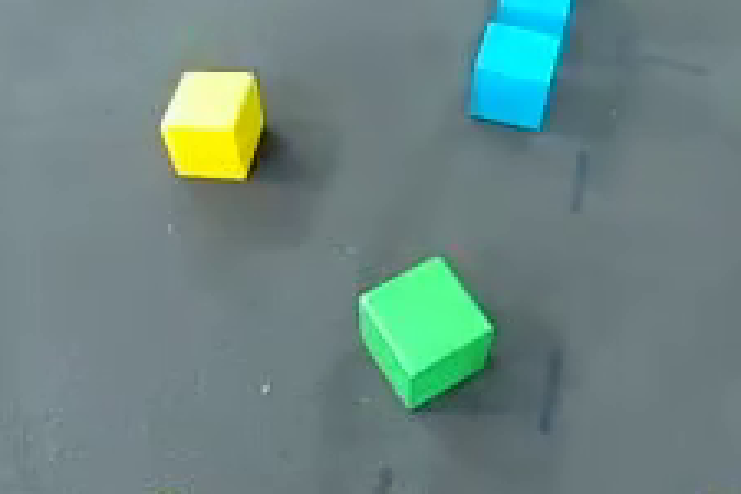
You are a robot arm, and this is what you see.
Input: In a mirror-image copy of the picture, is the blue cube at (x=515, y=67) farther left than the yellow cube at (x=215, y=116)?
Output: yes
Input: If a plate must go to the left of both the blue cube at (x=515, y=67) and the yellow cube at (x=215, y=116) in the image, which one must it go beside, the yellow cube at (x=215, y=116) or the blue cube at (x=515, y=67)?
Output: the yellow cube
